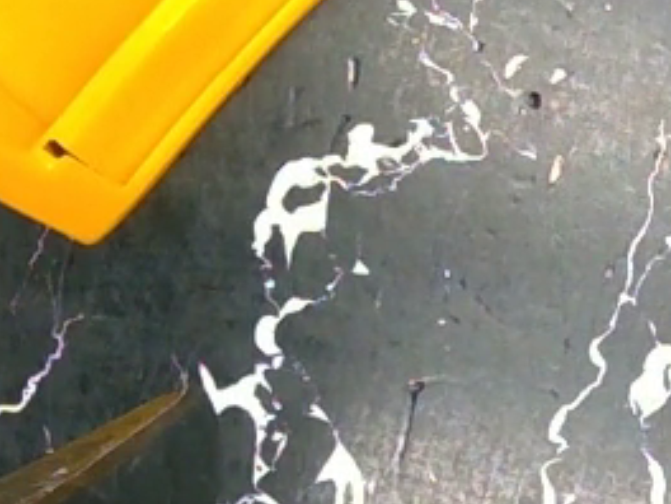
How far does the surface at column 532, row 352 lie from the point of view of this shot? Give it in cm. ~28.7 centimetres
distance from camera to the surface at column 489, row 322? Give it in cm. ~28.7 centimetres
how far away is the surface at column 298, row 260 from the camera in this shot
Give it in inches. ~11.2 inches
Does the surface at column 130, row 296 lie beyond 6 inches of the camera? yep
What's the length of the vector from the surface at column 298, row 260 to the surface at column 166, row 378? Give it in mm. ~44 millimetres
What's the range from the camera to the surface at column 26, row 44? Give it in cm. ~27.6 centimetres
